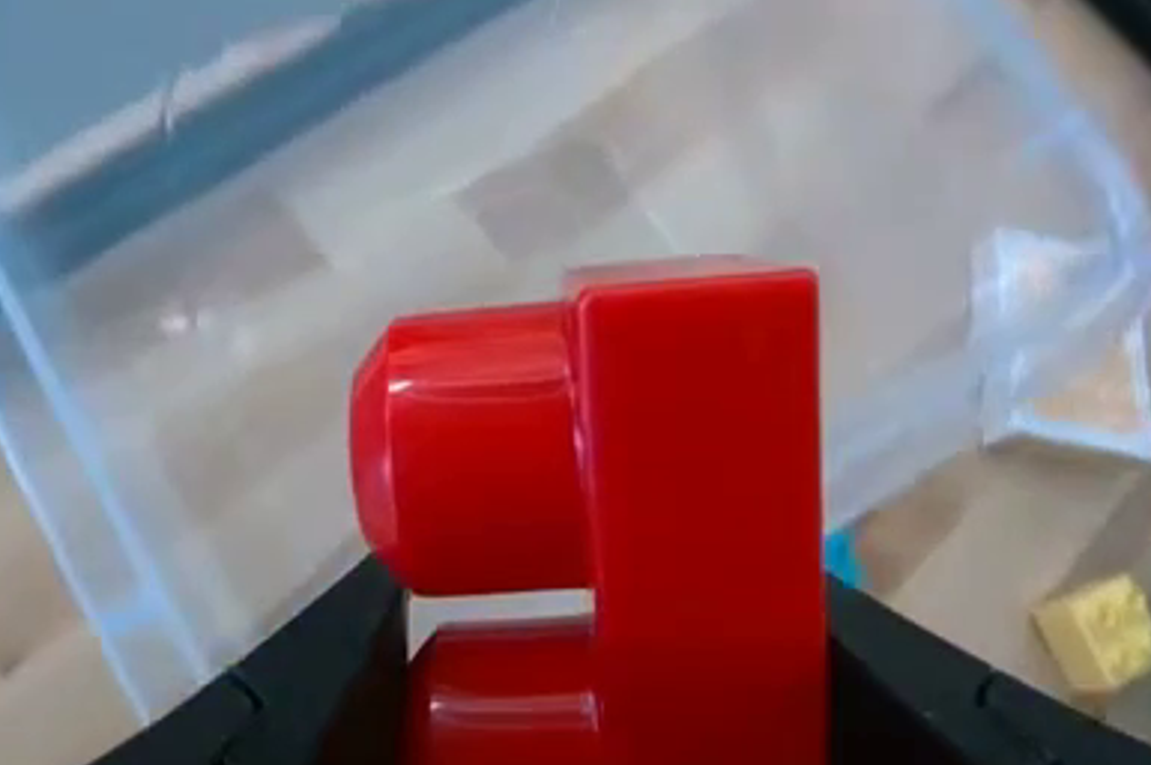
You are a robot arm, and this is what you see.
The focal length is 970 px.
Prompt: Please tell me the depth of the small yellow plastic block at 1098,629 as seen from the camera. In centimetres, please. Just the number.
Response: 34.6

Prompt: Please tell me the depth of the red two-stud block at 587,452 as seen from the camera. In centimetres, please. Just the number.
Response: 7.6

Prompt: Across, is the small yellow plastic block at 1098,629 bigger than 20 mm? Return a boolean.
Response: true

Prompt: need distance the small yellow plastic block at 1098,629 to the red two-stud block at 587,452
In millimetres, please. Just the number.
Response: 350

